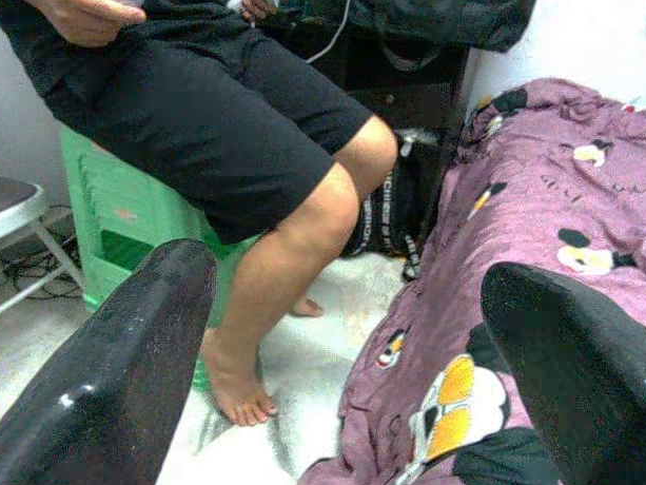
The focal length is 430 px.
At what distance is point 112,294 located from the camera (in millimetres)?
73

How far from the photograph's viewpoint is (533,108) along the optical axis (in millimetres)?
1252

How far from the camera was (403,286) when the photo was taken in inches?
50.07

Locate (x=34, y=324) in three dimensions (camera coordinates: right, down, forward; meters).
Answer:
(-0.754, 0.214, 1.116)

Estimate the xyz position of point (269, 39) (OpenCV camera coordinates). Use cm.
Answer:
(-9.9, -37.5, 78.9)

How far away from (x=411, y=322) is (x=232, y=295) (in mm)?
491

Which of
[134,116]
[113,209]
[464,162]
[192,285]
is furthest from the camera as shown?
[464,162]

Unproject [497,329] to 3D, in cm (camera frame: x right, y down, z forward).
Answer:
(4.0, 2.0, 9.7)

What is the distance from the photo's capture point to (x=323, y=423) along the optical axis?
90.5 centimetres

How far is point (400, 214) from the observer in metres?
1.30

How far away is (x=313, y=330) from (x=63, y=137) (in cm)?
69.8

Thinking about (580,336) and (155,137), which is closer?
(580,336)

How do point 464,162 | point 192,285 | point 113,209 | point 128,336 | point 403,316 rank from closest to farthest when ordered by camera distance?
1. point 128,336
2. point 192,285
3. point 113,209
4. point 403,316
5. point 464,162

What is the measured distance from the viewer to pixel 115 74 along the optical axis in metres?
0.57

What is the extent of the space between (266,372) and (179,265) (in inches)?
38.18

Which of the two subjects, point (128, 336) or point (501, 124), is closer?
point (128, 336)

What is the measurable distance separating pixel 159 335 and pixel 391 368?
0.94m

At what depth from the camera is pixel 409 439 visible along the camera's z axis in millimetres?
614

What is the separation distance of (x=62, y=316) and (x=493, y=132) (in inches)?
51.20

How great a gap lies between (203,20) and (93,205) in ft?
1.35

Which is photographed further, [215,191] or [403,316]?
[403,316]

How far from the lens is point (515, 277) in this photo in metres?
0.09

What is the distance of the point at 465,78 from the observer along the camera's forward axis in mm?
1074
